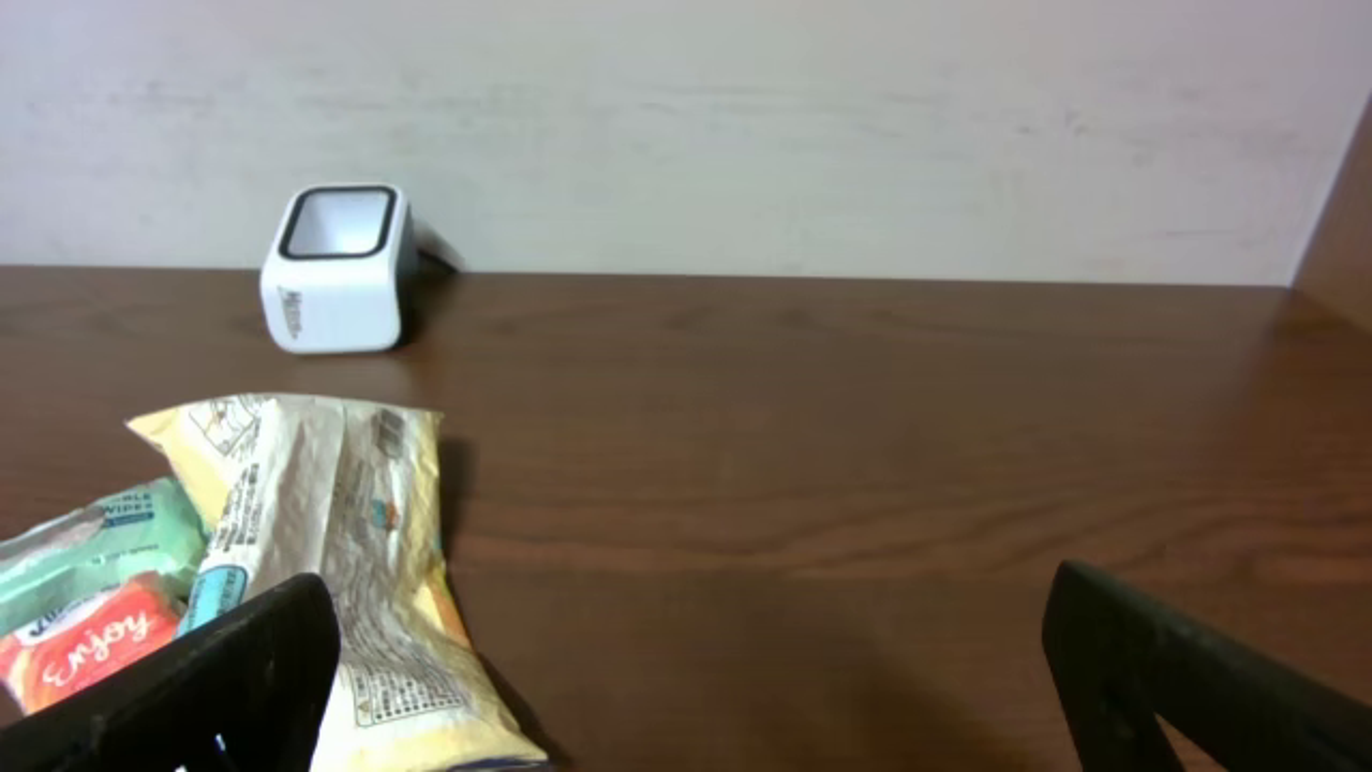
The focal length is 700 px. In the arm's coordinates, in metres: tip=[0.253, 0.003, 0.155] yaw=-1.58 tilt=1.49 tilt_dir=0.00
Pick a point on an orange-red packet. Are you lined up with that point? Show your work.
Orange-red packet: at (93, 635)
Where the gripper would land if lowered straight down: below the picture
Gap right in the picture: about -0.200 m
Gap up in the picture: about 0.094 m
Picture right, in the arm's axes = (cos(yaw), sin(yaw)) = (cos(-1.58), sin(-1.58)) = (-0.009, -1.000)
Picture up, in the arm's axes = (-sin(yaw), cos(yaw)) = (1.000, -0.009)
Move = gap right * picture right + gap up * picture up = -0.200 * (-0.009, -1.000) + 0.094 * (1.000, -0.009) = (0.096, 0.199) m
Target = tip + move = (0.253, 0.003) + (0.096, 0.199) = (0.349, 0.202) m
Length of the move = sqrt(0.096^2 + 0.199^2) = 0.221 m
Lined up (within 0.02 m)? 0.221 >= 0.02, so no
